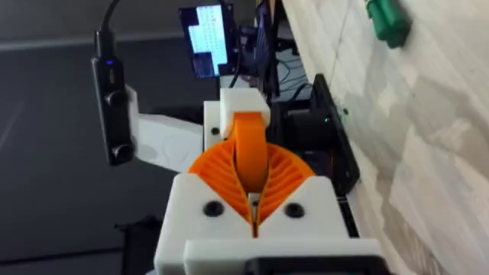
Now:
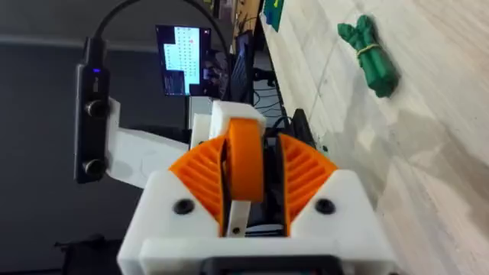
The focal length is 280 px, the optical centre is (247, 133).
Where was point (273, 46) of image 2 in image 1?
[291, 12]
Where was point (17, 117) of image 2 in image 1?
[68, 113]
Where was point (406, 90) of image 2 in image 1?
[418, 36]
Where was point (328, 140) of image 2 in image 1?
[348, 102]
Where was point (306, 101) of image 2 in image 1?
[325, 64]
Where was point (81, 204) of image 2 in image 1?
[132, 187]
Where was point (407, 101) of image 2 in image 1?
[420, 49]
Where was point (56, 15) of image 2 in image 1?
[87, 13]
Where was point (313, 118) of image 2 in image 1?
[333, 81]
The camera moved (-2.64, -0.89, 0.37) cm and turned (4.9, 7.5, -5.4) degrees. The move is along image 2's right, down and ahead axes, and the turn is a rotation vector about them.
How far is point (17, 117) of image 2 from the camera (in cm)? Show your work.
Same point in image 1: (68, 113)
Lens distortion: small
Corrected for the turn = (68, 113) rotated by (-4.9, -7.5, 5.4) degrees = (14, 116)
Disparity in x = 14 - 17 = -3 px, too small to triangulate
Depth by eye ≈ 196.2 cm
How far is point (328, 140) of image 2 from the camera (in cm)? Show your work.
Same point in image 1: (348, 102)
Lens distortion: small
Corrected for the turn = (348, 102) rotated by (-4.9, -7.5, 5.4) degrees = (309, 134)
Disparity in x = 309 - 328 = -19 px
Pixels from centre = 309 - 247 = 62 px
Depth = (focal length · move right - pixels from centre · move ahead) / disparity = (280 · (-2.64) - 62 · 0.37) / (-19) = (-739.2 - 22.94) / (-19) = -762.14 / (-19) = 40.1 cm
